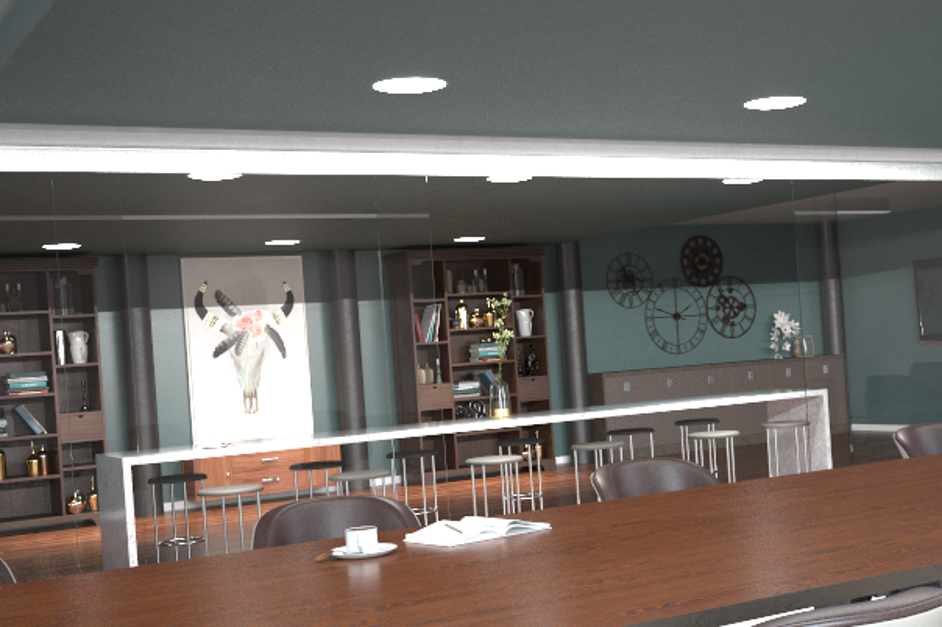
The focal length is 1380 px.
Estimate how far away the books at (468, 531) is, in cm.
311.6
